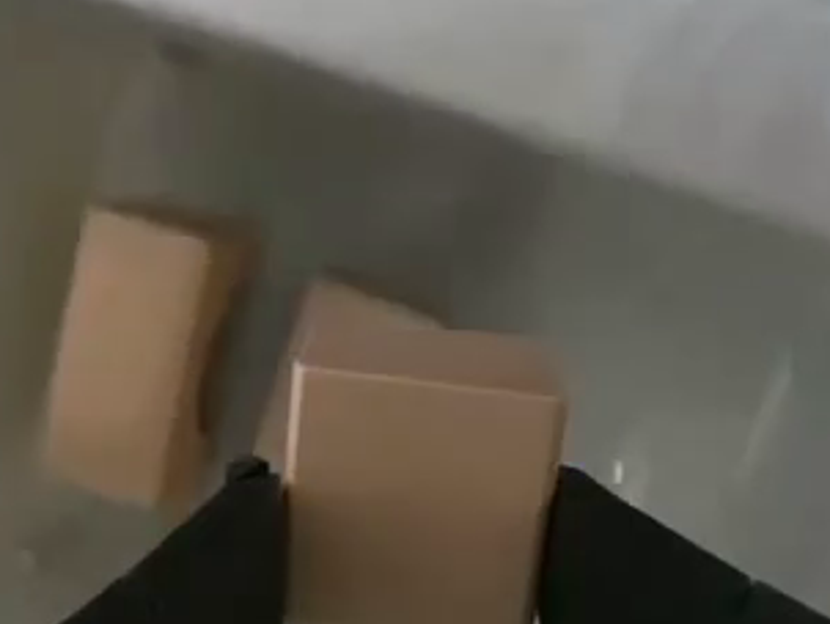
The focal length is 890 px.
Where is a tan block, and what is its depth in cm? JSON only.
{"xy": [160, 268], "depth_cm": 17.9}
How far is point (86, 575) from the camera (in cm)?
20.7
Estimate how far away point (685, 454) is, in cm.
18.9
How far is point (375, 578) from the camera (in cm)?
9.9
